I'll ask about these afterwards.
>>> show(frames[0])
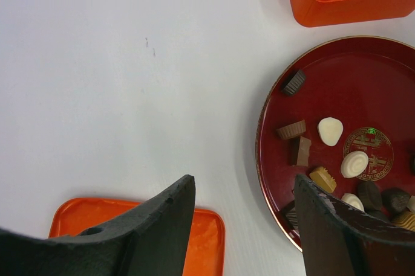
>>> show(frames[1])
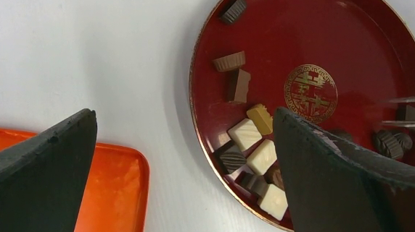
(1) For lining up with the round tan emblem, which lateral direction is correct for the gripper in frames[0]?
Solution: right
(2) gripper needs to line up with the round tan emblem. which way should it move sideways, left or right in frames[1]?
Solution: right
